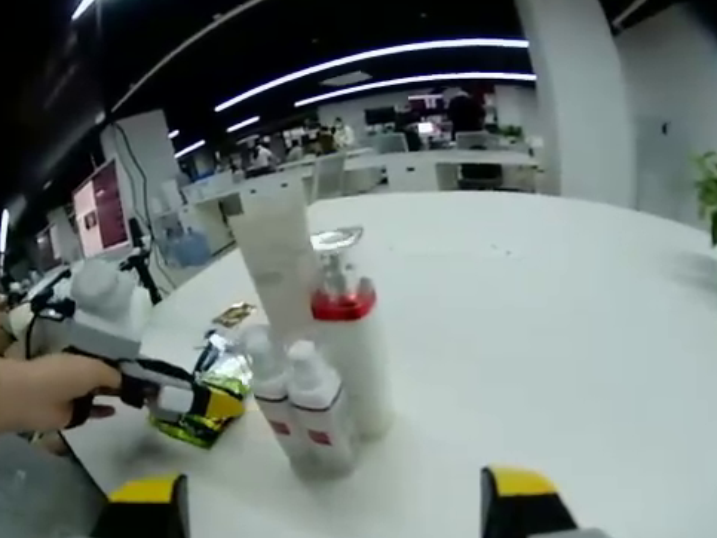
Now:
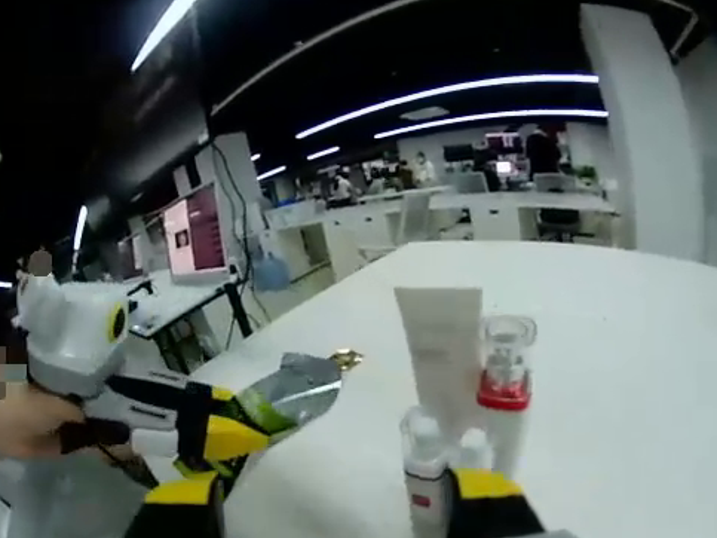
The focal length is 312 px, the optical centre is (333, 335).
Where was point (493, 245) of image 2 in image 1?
[402, 196]
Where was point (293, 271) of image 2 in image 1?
[213, 244]
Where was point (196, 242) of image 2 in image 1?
[102, 221]
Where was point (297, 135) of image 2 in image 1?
[216, 108]
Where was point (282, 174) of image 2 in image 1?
[202, 149]
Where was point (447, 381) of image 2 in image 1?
[290, 302]
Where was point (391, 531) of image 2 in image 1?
[271, 468]
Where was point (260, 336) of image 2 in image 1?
[166, 304]
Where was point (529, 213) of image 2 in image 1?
[448, 169]
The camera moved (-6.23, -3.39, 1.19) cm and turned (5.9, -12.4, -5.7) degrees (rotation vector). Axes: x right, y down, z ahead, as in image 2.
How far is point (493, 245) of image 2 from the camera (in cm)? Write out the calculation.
Match in image 1: (402, 196)
Lens distortion: too large to triangulate
Depth by eye ≈ 92.8 cm
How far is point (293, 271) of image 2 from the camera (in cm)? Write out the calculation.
Match in image 1: (213, 244)
Lens distortion: too large to triangulate
Depth by eye ≈ 384.0 cm
